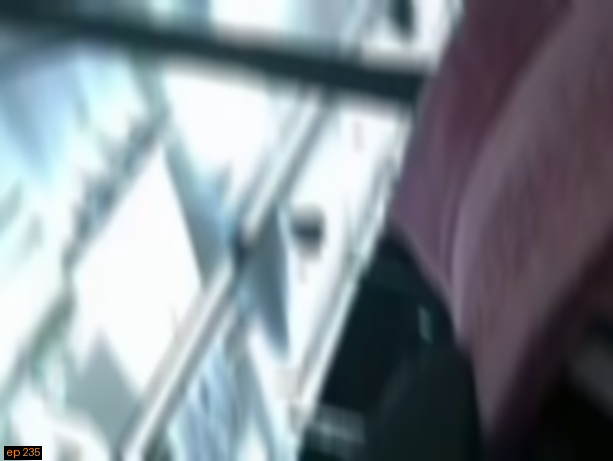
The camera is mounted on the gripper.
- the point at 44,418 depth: 280.4 cm.
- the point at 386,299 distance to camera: 260.1 cm.
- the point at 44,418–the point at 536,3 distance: 293.6 cm.
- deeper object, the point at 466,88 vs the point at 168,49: The point at 168,49.
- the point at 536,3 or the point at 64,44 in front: The point at 536,3.
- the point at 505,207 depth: 8.9 cm.
